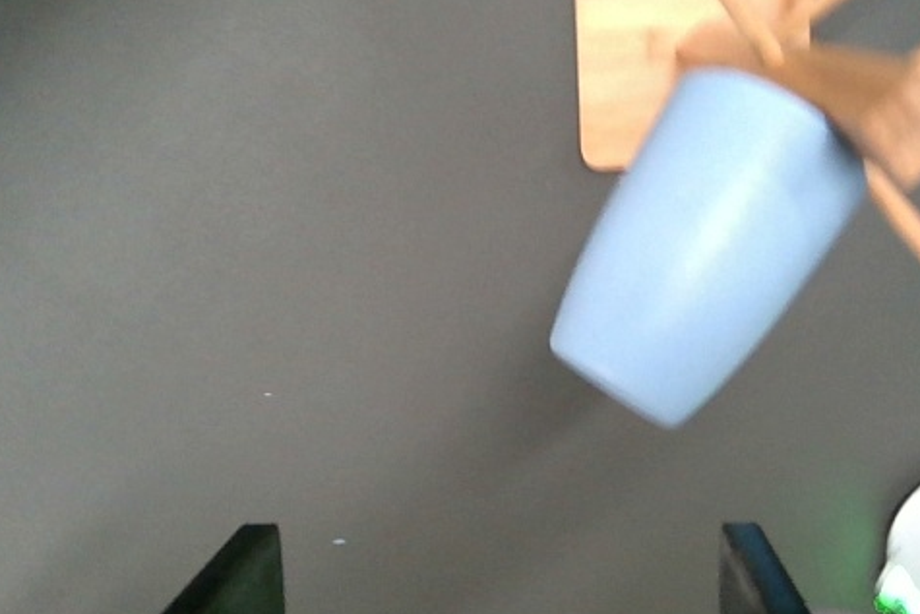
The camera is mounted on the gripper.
the pale-blue cup seen at [735, 196] length - 0.111 m
the pale-blue cup seen at [735, 196]_width - 0.068 m
lens-to-pale-blue cup seen at [735, 196] distance - 0.231 m
